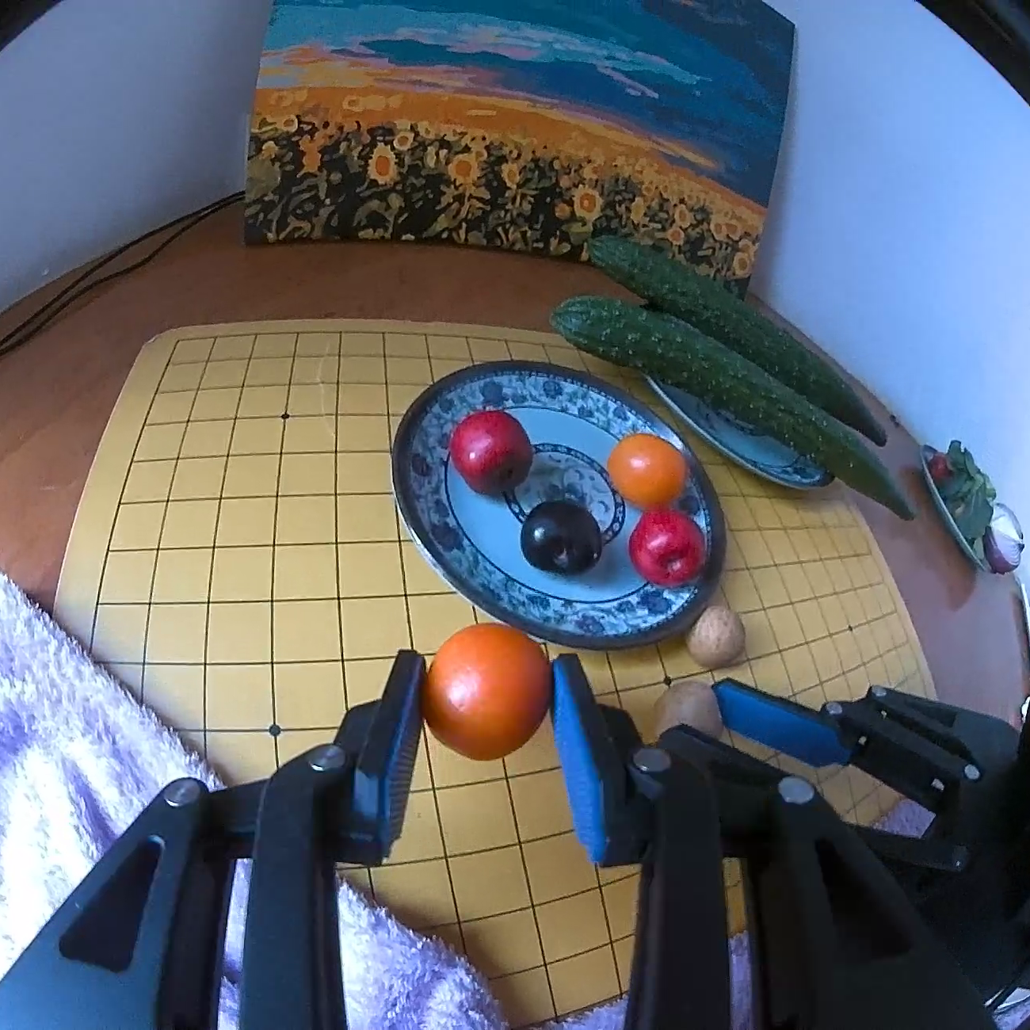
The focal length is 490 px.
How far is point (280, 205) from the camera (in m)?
0.272
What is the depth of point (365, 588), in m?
0.166
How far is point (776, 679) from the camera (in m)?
0.184
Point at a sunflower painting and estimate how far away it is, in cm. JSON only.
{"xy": [535, 127], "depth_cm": 27.8}
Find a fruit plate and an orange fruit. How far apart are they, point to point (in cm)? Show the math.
Fruit plate: at (575, 416), depth ≈ 23.4 cm
Orange fruit: at (487, 684), depth ≈ 10.4 cm
Difference across the image ≈ 10.5 cm
Depth difference = 23.4 − 10.4 = 13.0 cm
Distance = √(difference across the image² + depth difference²) = √(10.5² + 13.0²) = 16.7 cm
